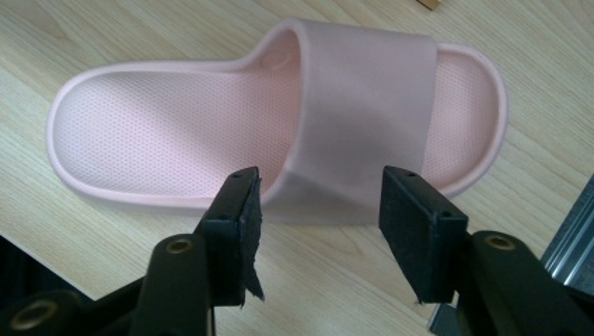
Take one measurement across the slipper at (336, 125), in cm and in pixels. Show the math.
Real size ≈ 24.0 cm
Endpoints: (57, 94), (500, 144)
Size in the image = √((500 − 57)² + (144 − 94)²) = 446 px
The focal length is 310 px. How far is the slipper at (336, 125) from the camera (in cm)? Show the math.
Depth = focal length × real size ÷ size in the image = 310 × 24.0 ÷ 446 = 16.7 cm
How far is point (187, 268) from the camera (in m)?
0.061
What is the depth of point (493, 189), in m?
0.201
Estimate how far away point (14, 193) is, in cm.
18.6
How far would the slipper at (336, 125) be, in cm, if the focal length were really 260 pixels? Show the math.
Depth = focal length × real size ÷ size in the image = 260 × 24.0 ÷ 446 = 14.0 cm
